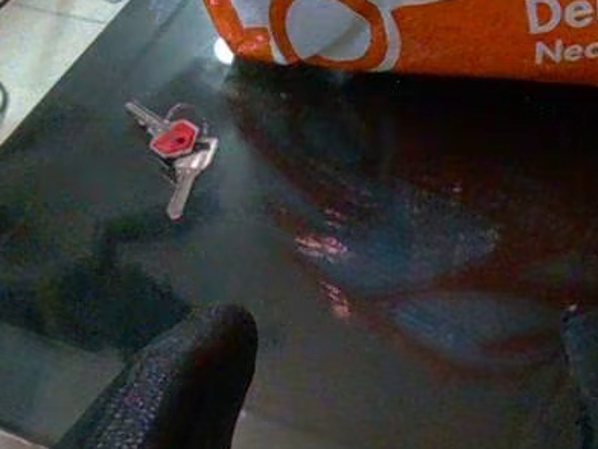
Question: Order pixel (595, 248) and pixel (499, 122) by distance to the camera: which is closest?
Answer: Looks like pixel (595, 248).

Question: Would you say pixel (373, 98) is behind pixel (578, 29), depth-wise, from the camera's view? Write 1 for yes and 0 for no.
Answer: 1

Question: How far does pixel (49, 329) lie from the point of view of this shot? A rough figure will do.
Answer: Around 247 millimeters.

Question: Camera distance of pixel (333, 145)? A rough figure will do.
Answer: Depth: 280 millimeters.

Question: Let me know the depth of pixel (92, 358). A rough figure will do.
Answer: Pixel (92, 358) sits about 237 millimeters away.

